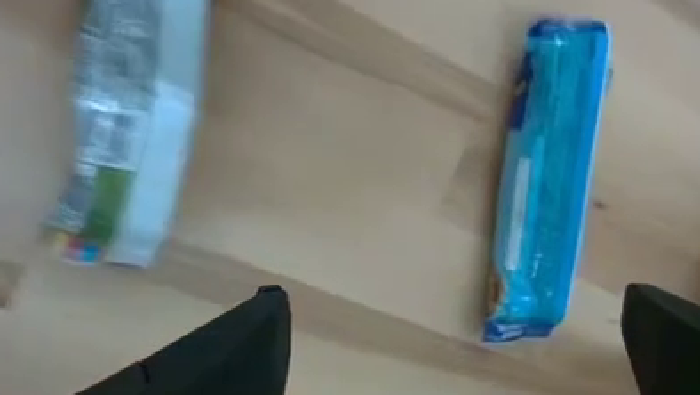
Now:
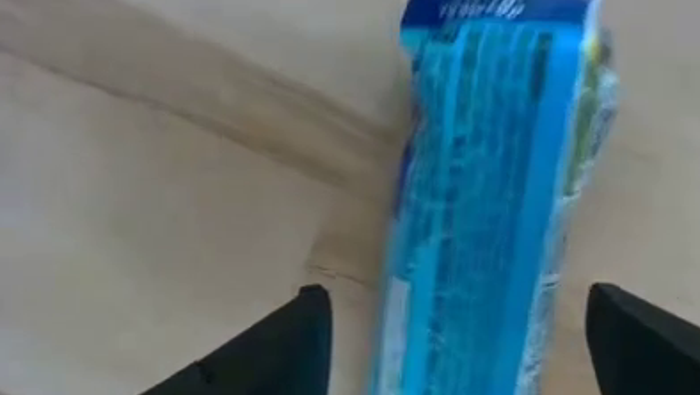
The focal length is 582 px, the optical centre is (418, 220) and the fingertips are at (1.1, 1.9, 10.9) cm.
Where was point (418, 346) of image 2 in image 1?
[534, 193]
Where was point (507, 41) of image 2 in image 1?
[577, 41]
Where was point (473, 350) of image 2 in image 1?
[560, 192]
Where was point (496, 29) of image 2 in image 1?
[571, 36]
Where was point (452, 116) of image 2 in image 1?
[556, 74]
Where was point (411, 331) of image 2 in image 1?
[530, 185]
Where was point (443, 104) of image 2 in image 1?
[550, 68]
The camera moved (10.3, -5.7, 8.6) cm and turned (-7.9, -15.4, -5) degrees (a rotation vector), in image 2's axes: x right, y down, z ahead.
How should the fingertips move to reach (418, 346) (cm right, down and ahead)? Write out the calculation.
In image 1: (534, 193)
Lens distortion: small
Without the rotation = (534, 193) rotated by (7.9, 15.4, 5) degrees = (720, 123)
Shift in x = 720 − 418 = 302 px
Pixels from centre = 720 − 418 = 302 px
Depth = (focal length × move right − pixels from centre × move ahead) ÷ shift = (582 × 10.3 − 302 × 8.6) ÷ 302 = (5994.6 − 2597.2) ÷ 302 = 3397.4 ÷ 302 = 11.2 cm
Right of the camera = (x − centre x) × depth ÷ focal length = (418 − 418) × 11.2 ÷ 582 = 0.0 cm
Down from the camera = (y − centre y) × depth ÷ focal length = (346 − 220) × 11.2 ÷ 582 = 2.4 cm
From the fingertips = (right, down, depth) − fingertips = (0.0, 2.4, 11.2) − (1.1, 1.9, 10.9) = (-1.1, 0.5, 0.3) cm
Between the fingers? yes
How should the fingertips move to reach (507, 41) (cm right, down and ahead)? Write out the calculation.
In image 1: (577, 41)
Lens distortion: small
Without the rotation = (577, 41) rotated by (7.9, 15.4, 5) degrees = (802, -57)
Shift in x = 802 − 507 = 295 px
Pixels from centre = 802 − 418 = 384 px
Depth = (focal length × move right − pixels from centre × move ahead) ÷ shift = (582 × 10.3 − 384 × 8.6) ÷ 295 = (5994.6 − 3302.4) ÷ 295 = 2692.2 ÷ 295 = 9.1 cm
Right of the camera = (x − centre x) × depth ÷ focal length = (507 − 418) × 9.1 ÷ 582 = 1.4 cm
Down from the camera = (y − centre y) × depth ÷ focal length = (41 − 220) × 9.1 ÷ 582 = -2.8 cm
From the fingertips = (right, down, depth) − fingertips = (1.4, -2.8, 9.1) − (1.1, 1.9, 10.9) = (0.3, -4.7, -1.8) cm
Between the fingers? no
